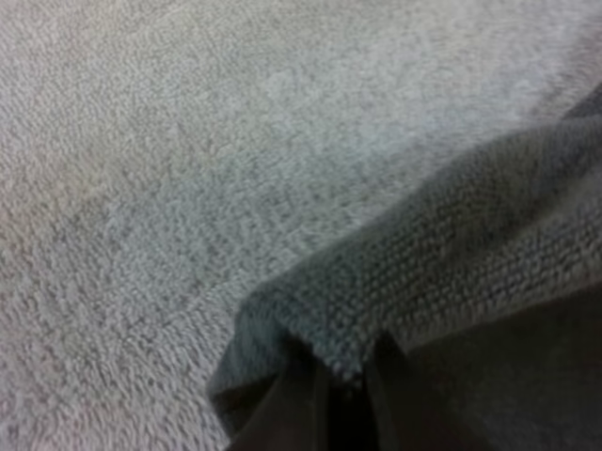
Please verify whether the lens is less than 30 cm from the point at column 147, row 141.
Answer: Yes
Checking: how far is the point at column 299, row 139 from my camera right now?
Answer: 22.1 cm
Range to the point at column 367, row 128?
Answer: 22.3 cm
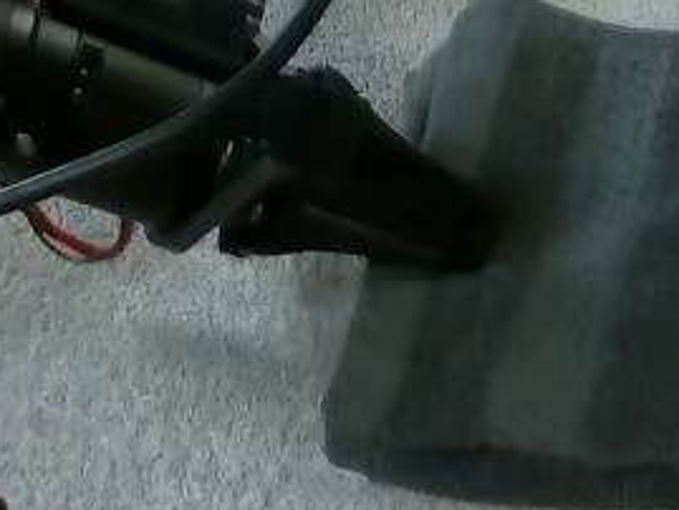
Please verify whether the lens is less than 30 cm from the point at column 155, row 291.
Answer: No
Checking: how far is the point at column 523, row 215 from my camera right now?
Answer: 46.1 cm
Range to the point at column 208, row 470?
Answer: 47.7 cm
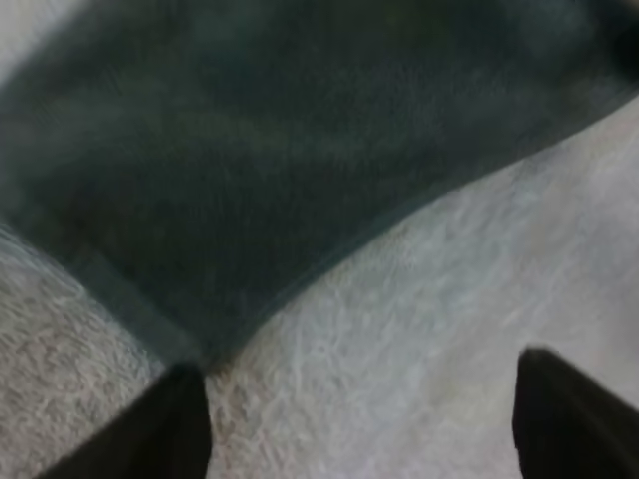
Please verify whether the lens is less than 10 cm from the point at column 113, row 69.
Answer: No
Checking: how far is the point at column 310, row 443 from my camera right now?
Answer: 23.9 cm
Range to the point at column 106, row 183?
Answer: 24.6 cm
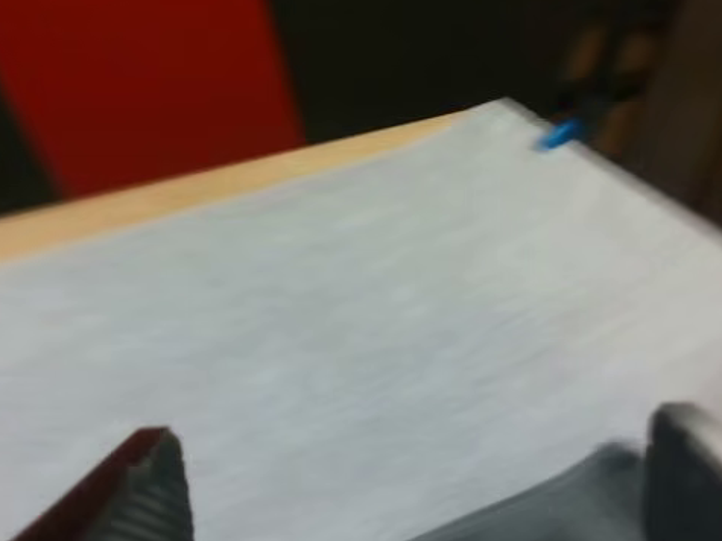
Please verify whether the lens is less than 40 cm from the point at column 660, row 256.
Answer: No
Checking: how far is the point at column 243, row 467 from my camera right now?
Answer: 47.6 cm
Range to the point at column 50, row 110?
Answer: 98.5 cm
